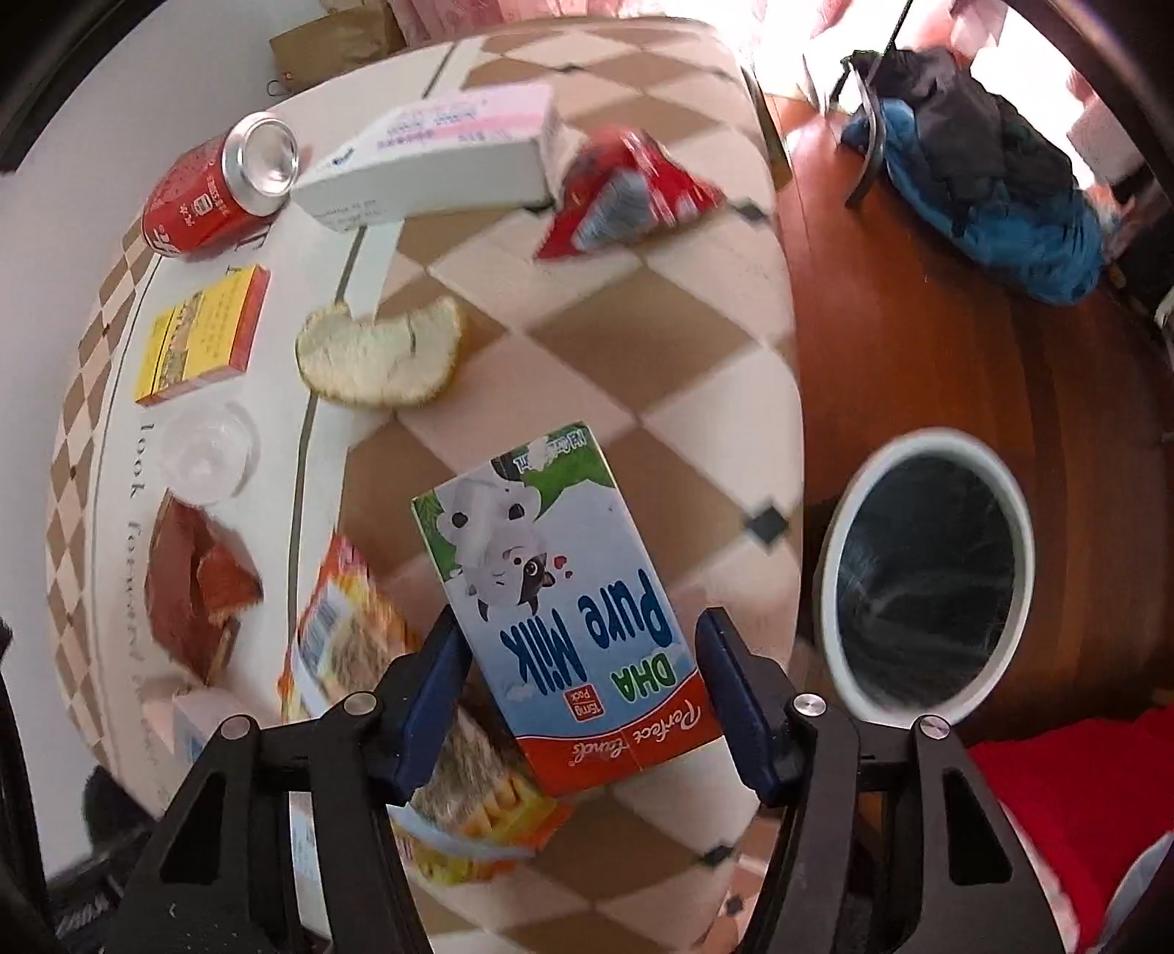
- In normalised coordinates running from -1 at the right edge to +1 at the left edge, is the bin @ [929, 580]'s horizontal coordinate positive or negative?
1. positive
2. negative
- 2
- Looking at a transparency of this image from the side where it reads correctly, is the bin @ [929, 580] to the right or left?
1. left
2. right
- 2
